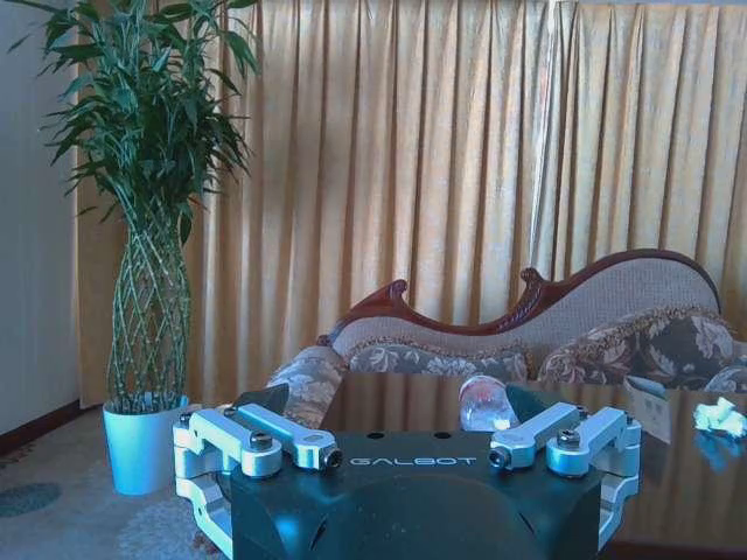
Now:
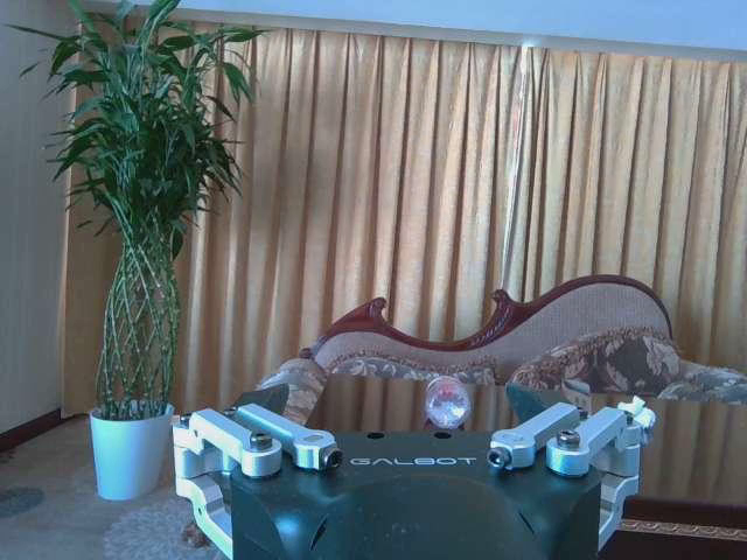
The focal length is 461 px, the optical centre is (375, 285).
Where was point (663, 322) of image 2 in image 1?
[712, 299]
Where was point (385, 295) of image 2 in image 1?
[406, 277]
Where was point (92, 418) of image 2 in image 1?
[105, 412]
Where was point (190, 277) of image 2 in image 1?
[203, 263]
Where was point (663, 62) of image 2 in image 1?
[709, 10]
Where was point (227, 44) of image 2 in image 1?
[229, 12]
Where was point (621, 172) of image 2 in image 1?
[660, 136]
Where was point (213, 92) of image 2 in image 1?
[217, 65]
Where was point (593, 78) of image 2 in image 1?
[629, 33]
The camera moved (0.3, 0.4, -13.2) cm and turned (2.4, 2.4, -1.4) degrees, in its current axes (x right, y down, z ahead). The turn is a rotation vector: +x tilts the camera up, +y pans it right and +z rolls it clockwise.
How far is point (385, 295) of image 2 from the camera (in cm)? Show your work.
In image 1: (406, 277)
Lens distortion: small
Corrected for the turn = (406, 277) rotated by (-2.4, -2.4, 1.4) degrees = (387, 297)
Shift in x = 387 - 385 = 2 px, too small to triangulate
Depth: about 261.9 cm
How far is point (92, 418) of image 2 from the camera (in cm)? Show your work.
In image 1: (105, 412)
Lens distortion: small
Corrected for the turn = (105, 412) rotated by (-2.4, -2.4, 1.4) degrees = (71, 430)
Shift in x = 71 - 92 = -21 px
Pixels from centre = 71 - 375 = -304 px
Depth = (focal length * move right - pixels from centre * move ahead) / shift = (461 * 0.3 - (-304) * (-13.2)) / (-21) = (138.3 - 4012.8) / (-21) = -3874.5 / (-21) = 184.5 cm
